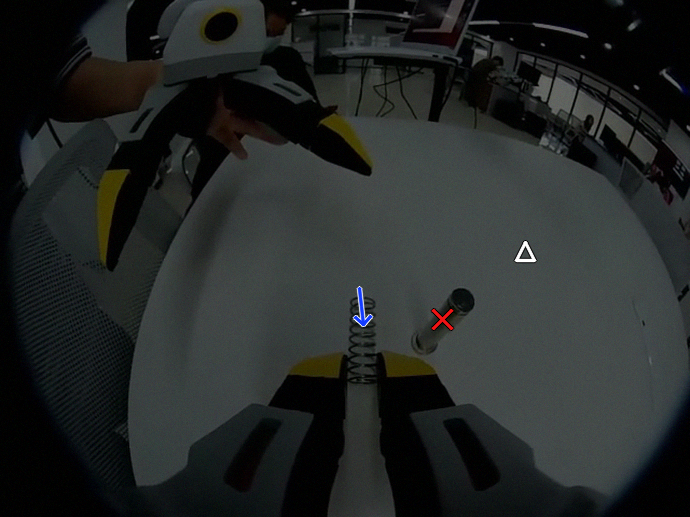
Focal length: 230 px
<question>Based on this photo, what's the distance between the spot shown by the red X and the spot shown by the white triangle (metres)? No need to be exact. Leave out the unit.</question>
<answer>0.16</answer>
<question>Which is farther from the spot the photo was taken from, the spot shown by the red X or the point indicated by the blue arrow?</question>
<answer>point indicated by the blue arrow</answer>
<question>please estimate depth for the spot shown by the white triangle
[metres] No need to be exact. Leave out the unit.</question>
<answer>0.18</answer>
